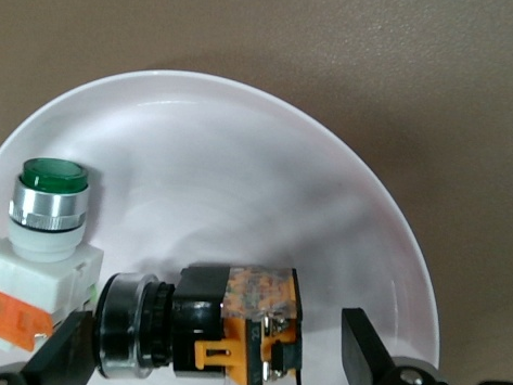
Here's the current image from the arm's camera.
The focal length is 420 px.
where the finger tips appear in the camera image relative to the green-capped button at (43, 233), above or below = below
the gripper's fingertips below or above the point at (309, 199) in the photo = below
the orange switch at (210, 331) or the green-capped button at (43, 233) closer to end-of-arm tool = the orange switch
